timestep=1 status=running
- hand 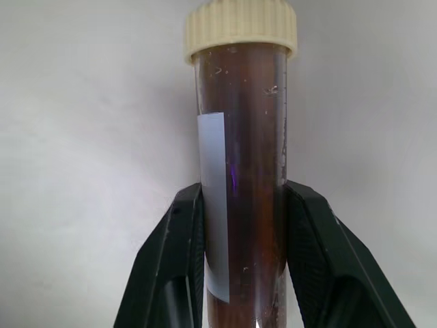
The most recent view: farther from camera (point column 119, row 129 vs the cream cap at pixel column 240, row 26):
Point column 119, row 129.
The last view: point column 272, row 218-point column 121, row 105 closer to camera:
Point column 272, row 218.
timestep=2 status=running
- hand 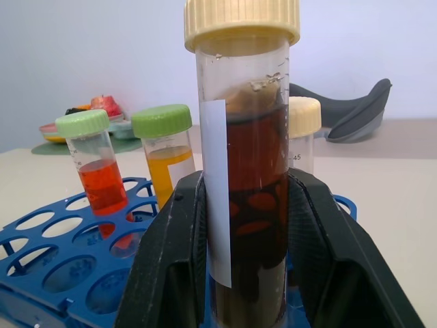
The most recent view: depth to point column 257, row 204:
74 mm.
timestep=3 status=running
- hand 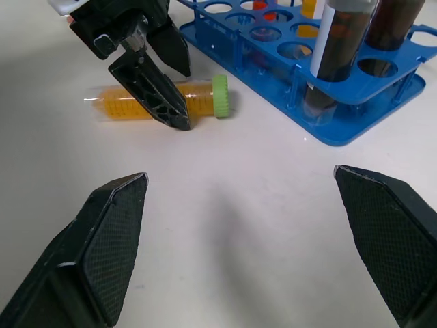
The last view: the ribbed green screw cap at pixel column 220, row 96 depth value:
207 mm.
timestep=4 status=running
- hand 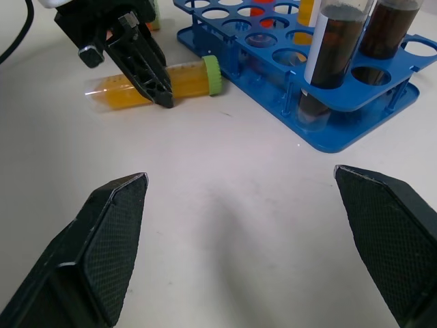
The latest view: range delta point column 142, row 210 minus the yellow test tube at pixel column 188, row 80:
-138 mm.
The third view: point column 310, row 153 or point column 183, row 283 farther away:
Point column 310, row 153.
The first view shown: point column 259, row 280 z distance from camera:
79 mm.
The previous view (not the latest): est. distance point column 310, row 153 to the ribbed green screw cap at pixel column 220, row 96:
81 mm.
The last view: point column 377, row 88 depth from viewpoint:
187 mm.
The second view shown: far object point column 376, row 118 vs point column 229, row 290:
Point column 376, row 118.
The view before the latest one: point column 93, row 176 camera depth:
192 mm.
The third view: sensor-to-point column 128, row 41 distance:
157 mm.
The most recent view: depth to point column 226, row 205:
177 mm.
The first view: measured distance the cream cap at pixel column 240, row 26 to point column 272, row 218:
53 mm.
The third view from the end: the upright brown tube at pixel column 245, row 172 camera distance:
72 mm.
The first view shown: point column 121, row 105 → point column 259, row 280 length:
85 mm.
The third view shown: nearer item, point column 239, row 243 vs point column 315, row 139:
Point column 239, row 243.
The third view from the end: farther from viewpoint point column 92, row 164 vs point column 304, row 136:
Point column 92, row 164.
